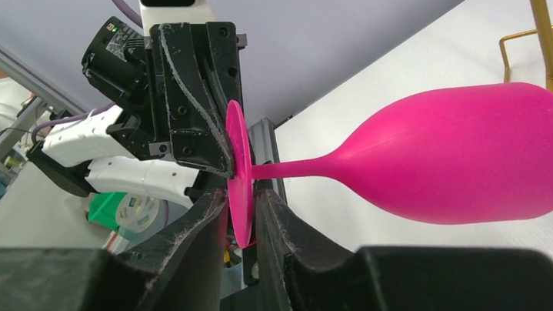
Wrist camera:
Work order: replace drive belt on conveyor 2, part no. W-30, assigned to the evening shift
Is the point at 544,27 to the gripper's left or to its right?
right
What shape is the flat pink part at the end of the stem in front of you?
A thin round disc
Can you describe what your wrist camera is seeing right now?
A bright pink object with a wide rounded body, a thin stem and a flat disc is held near my dark gripper fingers. Behind it are a black and white robotic mechanism and a white surface, with some clutter on the left. Part of a yellowish metal object shows at the upper right.
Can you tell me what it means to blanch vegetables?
Boil them briefly, then cool them in ice water
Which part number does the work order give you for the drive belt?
W-30
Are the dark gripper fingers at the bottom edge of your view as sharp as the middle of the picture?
No, the dark parts along the bottom edge look blurry compared with the middle of the picture.
